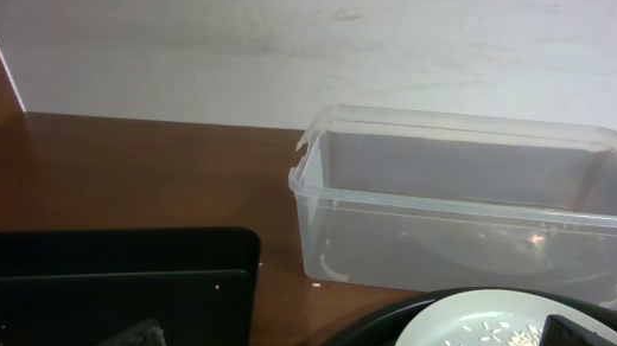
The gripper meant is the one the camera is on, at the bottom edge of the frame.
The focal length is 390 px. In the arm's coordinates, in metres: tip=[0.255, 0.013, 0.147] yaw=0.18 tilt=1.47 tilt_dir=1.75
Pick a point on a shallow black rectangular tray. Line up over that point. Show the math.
Shallow black rectangular tray: pixel (107, 286)
Spot straight below the gripper: below the picture
Offset right in the picture: about -0.196 m
Offset up in the picture: about 0.167 m
Picture right, in the arm's axes = (cos(yaw), sin(yaw)) = (cos(0.18), sin(0.18)) = (0.984, 0.179)
Picture up, in the arm's axes = (-sin(yaw), cos(yaw)) = (-0.179, 0.984)
Move = offset right * picture right + offset up * picture up = -0.196 * (0.984, 0.179) + 0.167 * (-0.179, 0.984) = (-0.223, 0.129) m
New position = tip + move = (0.255, 0.013) + (-0.223, 0.129) = (0.032, 0.142) m
Length of the move = sqrt((-0.223)^2 + 0.129^2) = 0.258 m
Lined up before the move (within 0.02 m)? 0.258 >= 0.02, so no
